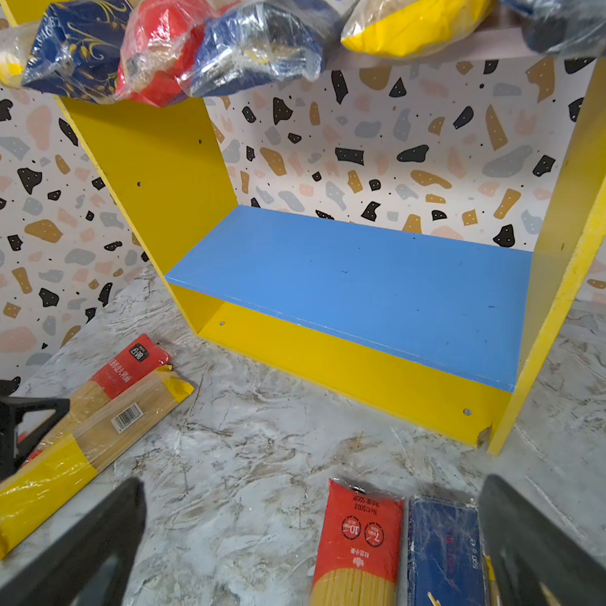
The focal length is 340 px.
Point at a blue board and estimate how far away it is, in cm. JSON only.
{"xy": [423, 297], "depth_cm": 41.6}
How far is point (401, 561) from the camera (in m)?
0.361
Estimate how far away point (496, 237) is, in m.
0.570
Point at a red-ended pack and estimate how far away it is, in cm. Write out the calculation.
Position in the image: (356, 573)
Opposite edges: (320, 542), (399, 551)
Span in the image = sqrt((399 - 320)^2 + (551 - 542)^2) = 80 px
True span ≈ 8.2 cm
Distance = focal length * true span / span in the image = 340 * 8.2 / 80 = 34.8 cm
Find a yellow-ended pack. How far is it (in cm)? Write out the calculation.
Position in the image: (389, 28)
Opposite edges: (343, 28), (475, 28)
Span in the image = 475 - 343 = 132 px
True span ≈ 6.0 cm
Distance = focal length * true span / span in the image = 340 * 6.0 / 132 = 15.5 cm
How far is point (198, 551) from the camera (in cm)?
39.6
